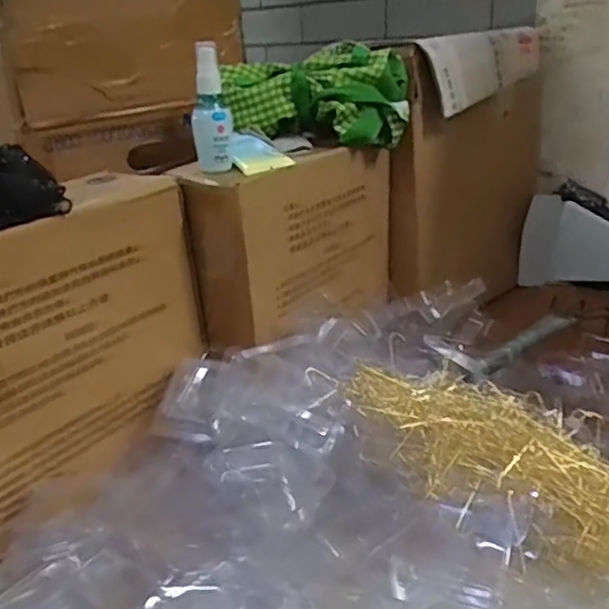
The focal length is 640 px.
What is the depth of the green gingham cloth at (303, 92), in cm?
74.5
